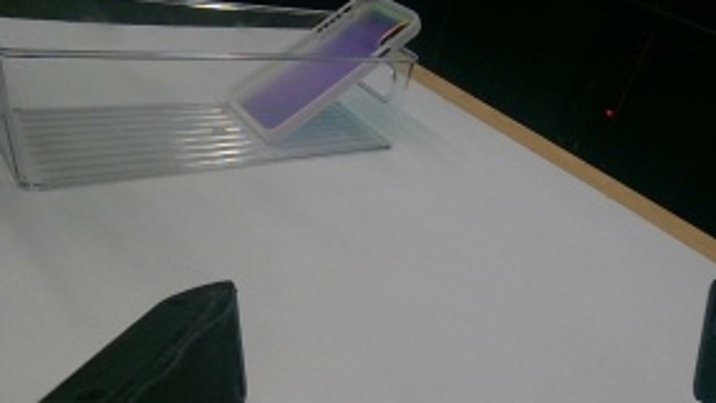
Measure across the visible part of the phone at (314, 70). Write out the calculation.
True size ≈ 14.6 cm
Edge pixels: (248, 120), (402, 5)
Size in pixels = √((402 − 248)² + (120 − 5)²) = 192 px
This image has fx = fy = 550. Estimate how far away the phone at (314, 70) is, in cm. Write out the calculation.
Depth = focal length × true size ÷ size in pixels = 550 × 14.6 ÷ 192 = 41.8 cm
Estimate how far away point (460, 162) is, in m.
0.444
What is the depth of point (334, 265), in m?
0.297
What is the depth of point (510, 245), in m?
0.361
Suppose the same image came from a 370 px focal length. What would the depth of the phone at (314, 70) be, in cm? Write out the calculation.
Depth = focal length × true size ÷ size in pixels = 370 × 14.6 ÷ 192 = 28.1 cm
